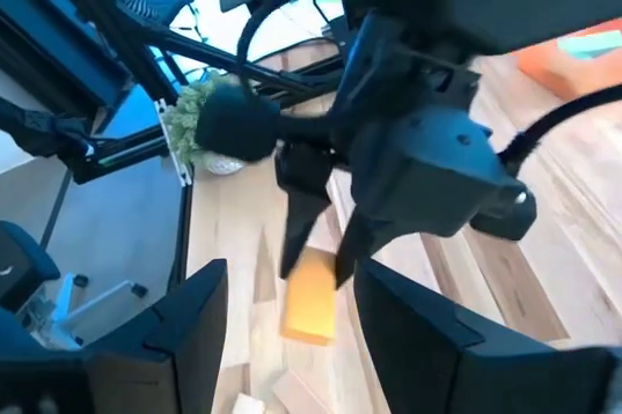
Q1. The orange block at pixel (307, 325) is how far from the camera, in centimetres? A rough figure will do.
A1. Along the camera's viewing axis, the orange block at pixel (307, 325) is 21 cm out.

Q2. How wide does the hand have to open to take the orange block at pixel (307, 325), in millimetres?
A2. Side to side, the width of the orange block at pixel (307, 325) is about 30 mm.

